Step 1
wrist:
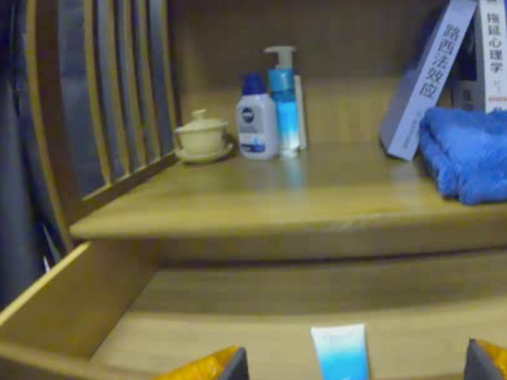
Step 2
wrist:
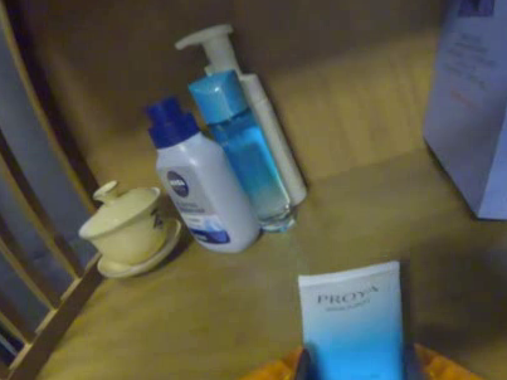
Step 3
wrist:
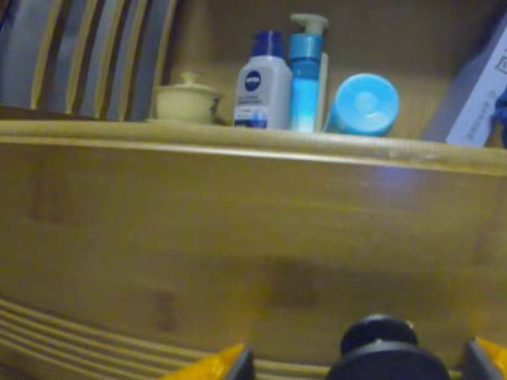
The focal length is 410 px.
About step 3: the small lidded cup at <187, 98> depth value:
16.5 inches
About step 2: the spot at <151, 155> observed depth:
15.5 inches
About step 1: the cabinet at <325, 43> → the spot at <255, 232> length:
16.5 inches
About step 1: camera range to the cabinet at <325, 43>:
23.6 inches
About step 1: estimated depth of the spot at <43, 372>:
7.7 inches
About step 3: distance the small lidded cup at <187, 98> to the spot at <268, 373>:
13.5 inches
